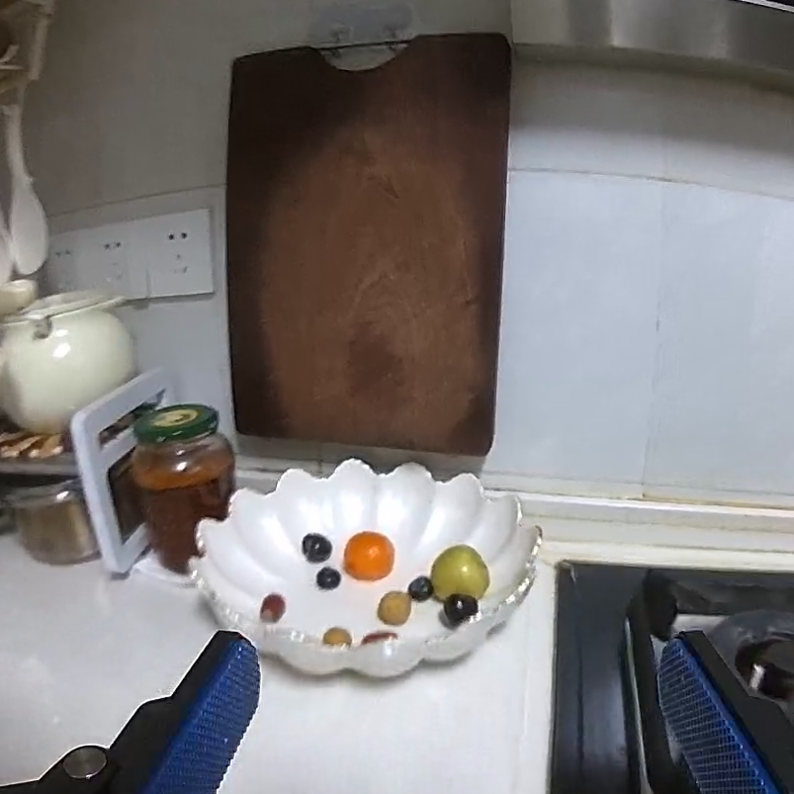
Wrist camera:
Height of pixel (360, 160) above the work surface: 0.364 m
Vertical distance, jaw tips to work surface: 0.224 m
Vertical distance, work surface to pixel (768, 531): 0.023 m
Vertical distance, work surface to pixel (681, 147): 0.388 m
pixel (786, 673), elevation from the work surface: 0.050 m
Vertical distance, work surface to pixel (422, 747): 0.000 m
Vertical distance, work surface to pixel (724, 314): 0.236 m
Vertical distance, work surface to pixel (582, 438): 0.104 m
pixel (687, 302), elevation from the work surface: 0.244 m
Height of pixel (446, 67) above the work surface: 0.448 m
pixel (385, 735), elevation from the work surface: 0.000 m
